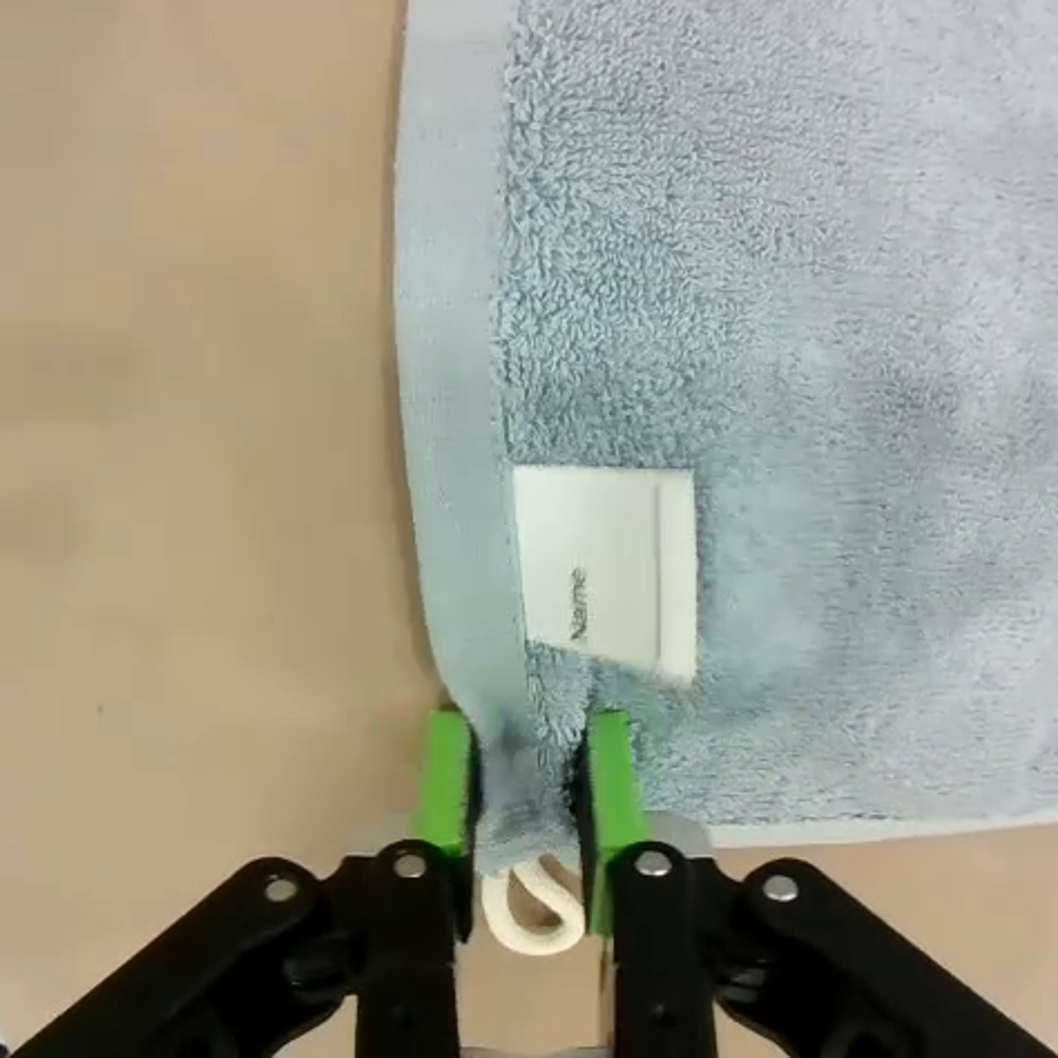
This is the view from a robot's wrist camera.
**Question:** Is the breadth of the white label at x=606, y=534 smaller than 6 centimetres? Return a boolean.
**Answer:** true

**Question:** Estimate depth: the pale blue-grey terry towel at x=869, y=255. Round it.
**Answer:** about 12 centimetres

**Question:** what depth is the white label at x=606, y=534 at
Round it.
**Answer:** about 14 centimetres

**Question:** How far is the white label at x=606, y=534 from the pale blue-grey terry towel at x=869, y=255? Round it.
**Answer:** about 7 centimetres

